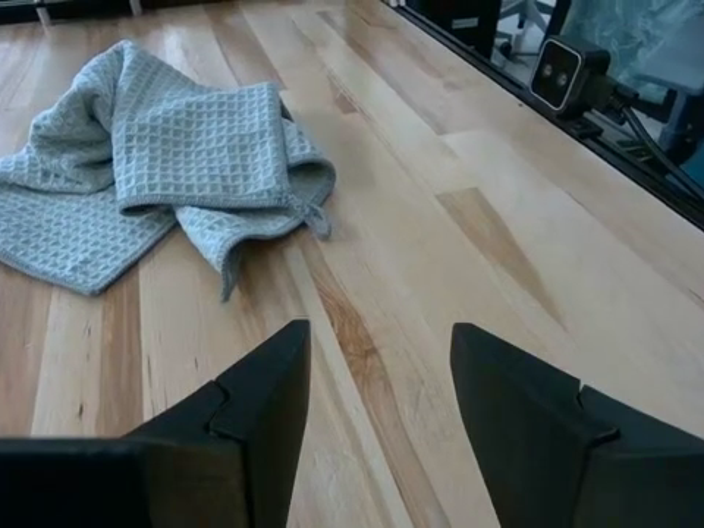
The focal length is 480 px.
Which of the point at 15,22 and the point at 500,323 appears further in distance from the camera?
the point at 15,22

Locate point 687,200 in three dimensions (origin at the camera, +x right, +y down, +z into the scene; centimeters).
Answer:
(21.3, -4.0, 30.4)

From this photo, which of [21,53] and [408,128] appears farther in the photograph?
[21,53]

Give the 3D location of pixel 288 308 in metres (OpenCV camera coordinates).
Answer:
(-0.032, 0.022, 0.237)

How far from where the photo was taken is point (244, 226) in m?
0.261

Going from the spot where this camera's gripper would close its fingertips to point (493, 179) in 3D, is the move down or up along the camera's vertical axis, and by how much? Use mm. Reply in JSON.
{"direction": "up", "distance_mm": 77}

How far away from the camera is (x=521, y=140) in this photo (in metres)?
0.358

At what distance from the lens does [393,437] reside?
0.615 ft

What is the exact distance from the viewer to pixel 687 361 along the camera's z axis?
214 mm

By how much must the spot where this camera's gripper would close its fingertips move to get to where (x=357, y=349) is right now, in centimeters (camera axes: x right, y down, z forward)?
(-0.5, 1.9, 10.9)

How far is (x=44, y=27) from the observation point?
566mm

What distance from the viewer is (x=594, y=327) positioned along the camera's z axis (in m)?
0.228

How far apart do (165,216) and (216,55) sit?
0.922ft

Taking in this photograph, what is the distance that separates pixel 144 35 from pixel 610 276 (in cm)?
54.7

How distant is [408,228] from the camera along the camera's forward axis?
28.4cm

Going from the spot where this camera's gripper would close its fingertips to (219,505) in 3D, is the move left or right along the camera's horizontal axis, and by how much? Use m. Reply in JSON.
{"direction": "left", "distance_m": 0.022}

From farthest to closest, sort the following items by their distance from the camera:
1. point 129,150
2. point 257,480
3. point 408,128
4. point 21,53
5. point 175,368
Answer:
point 21,53, point 408,128, point 129,150, point 175,368, point 257,480

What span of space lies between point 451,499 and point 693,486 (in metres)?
0.143

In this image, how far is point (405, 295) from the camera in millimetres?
244

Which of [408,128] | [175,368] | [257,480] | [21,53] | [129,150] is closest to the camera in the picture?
[257,480]

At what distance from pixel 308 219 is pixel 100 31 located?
453 mm

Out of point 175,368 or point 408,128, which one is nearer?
point 175,368

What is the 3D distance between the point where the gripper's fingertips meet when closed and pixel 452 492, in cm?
9.3

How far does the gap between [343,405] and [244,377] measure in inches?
5.08

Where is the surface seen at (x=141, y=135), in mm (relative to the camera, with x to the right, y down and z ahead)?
(-130, -79, 289)

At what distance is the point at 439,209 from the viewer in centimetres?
29.7

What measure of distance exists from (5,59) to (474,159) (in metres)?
0.497
